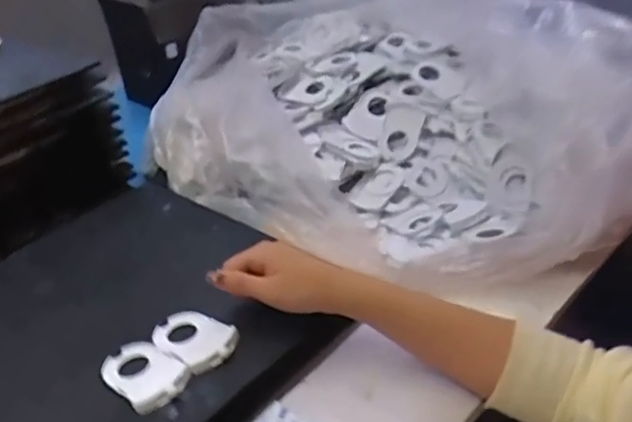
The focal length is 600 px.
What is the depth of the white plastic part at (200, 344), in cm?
56.0
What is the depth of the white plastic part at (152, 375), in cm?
52.9
